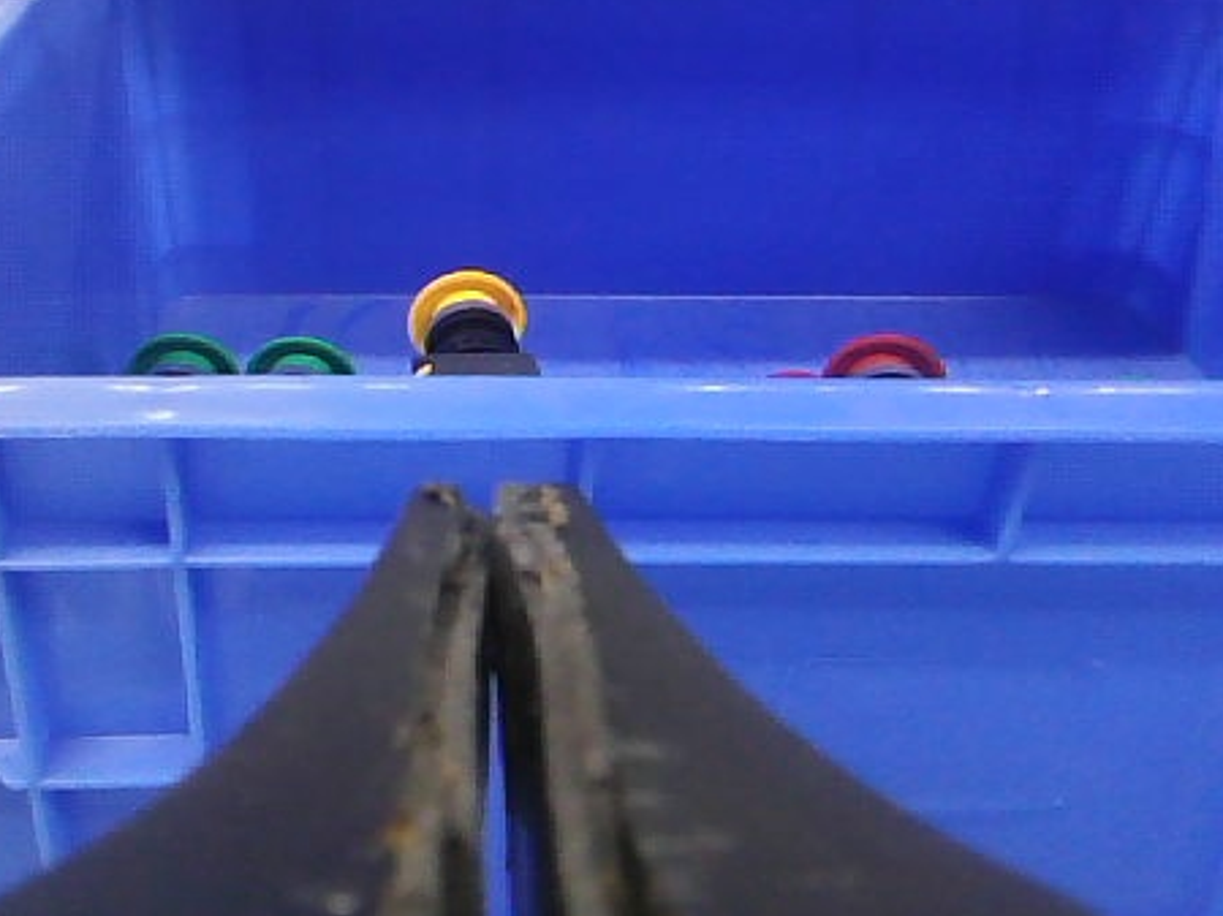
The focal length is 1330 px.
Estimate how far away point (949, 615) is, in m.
0.227
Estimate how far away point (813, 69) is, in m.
0.504
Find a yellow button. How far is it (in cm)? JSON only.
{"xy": [471, 308], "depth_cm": 42.4}
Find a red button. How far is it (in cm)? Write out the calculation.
Position in the image: (884, 360)
Opposite edges: (833, 353), (939, 356)
Span in pixels = sqrt((939 - 833)^2 + (356 - 353)^2) = 106 px
Actual span: about 3.2 cm
Depth = focal length * actual span / span in pixels = 1330 * 3.2 / 106 = 40.2 cm
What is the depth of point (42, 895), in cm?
5.9
